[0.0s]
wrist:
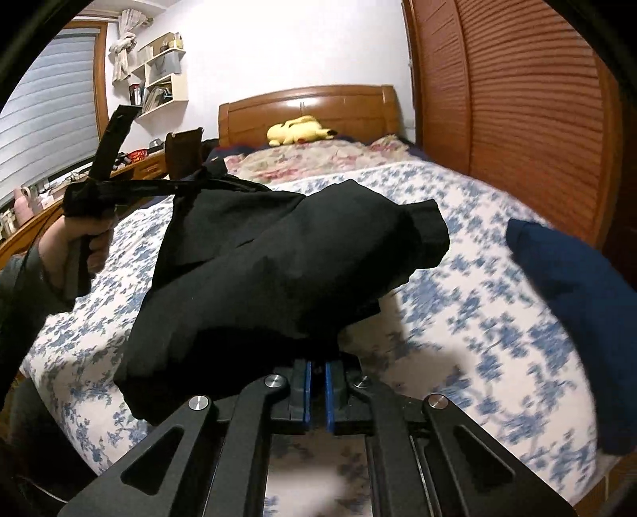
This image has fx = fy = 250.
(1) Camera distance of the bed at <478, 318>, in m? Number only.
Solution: 0.218
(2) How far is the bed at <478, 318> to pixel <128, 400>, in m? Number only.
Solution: 0.299
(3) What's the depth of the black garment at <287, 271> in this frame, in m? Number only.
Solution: 0.104
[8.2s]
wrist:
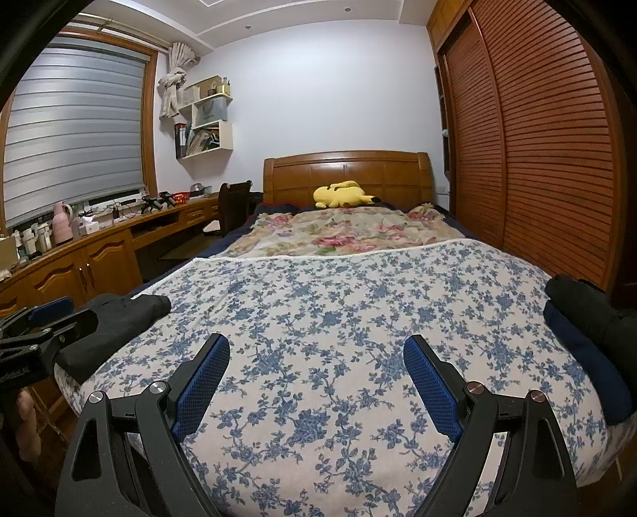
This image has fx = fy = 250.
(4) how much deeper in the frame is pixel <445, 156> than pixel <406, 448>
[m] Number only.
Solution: 2.228
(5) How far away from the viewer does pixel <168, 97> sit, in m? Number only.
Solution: 2.687
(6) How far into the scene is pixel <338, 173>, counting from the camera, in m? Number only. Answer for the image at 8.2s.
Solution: 2.662
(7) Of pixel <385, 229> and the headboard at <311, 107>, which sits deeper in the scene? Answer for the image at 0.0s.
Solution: headboard at <311, 107>
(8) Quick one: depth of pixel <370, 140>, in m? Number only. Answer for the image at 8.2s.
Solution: 2.641
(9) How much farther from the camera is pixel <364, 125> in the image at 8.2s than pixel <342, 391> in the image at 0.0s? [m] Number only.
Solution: 2.529
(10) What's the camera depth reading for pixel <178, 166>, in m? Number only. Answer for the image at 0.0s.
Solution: 1.593
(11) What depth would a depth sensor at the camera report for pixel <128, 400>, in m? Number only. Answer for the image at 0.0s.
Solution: 0.098
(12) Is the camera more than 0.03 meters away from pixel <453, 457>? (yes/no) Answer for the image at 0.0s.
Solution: Yes.
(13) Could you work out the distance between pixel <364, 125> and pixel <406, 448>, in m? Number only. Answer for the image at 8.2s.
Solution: 2.996
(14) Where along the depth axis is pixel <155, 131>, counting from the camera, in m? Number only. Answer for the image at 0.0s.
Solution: 1.972
